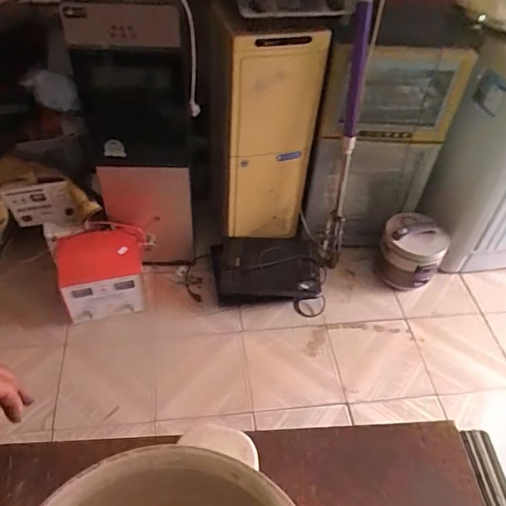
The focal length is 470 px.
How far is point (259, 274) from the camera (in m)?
1.61
